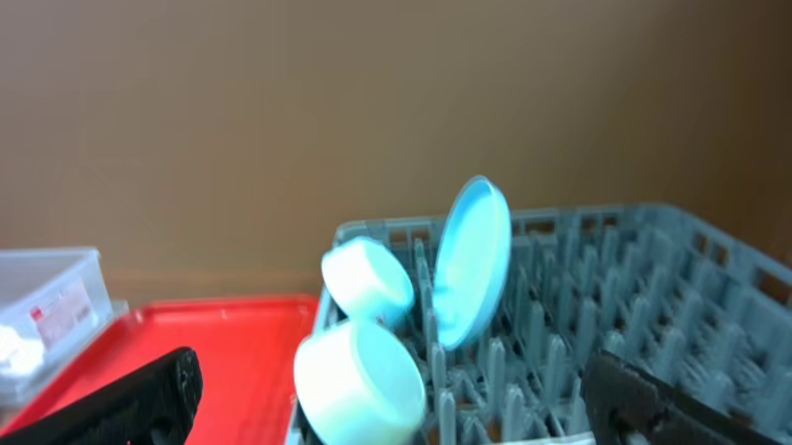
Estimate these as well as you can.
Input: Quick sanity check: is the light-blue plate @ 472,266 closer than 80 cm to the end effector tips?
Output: yes
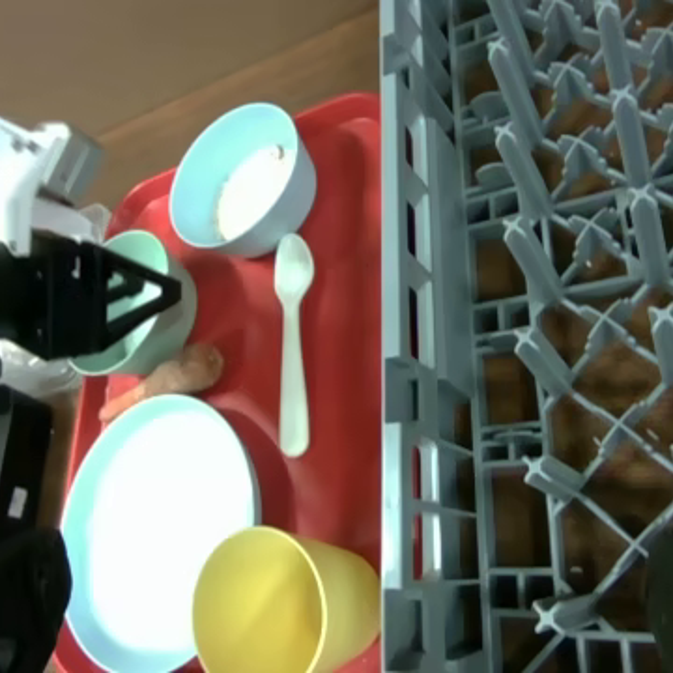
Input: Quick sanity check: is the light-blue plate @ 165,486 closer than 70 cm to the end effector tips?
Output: yes
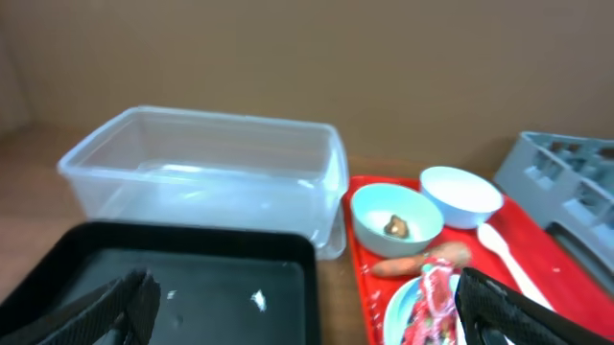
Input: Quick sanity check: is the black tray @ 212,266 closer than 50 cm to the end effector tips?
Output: yes
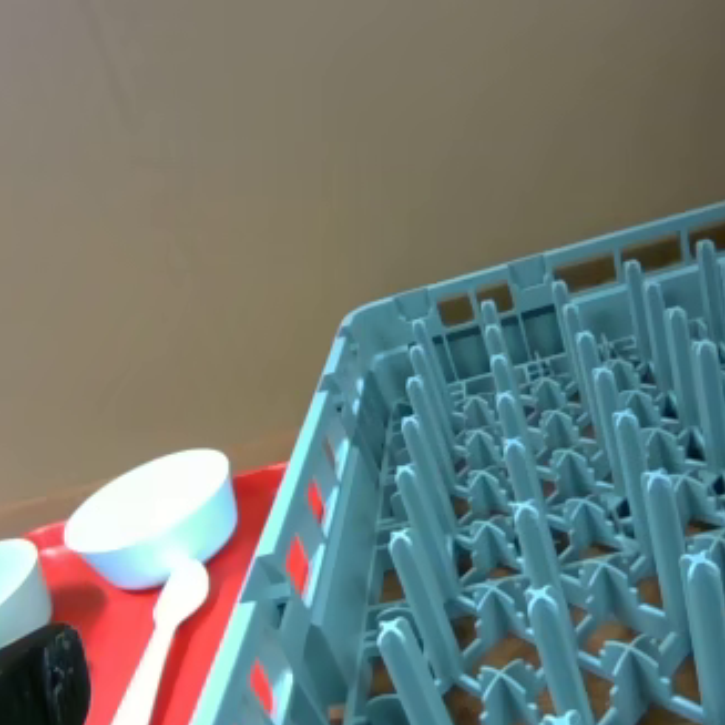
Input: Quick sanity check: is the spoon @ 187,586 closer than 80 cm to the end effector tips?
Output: yes
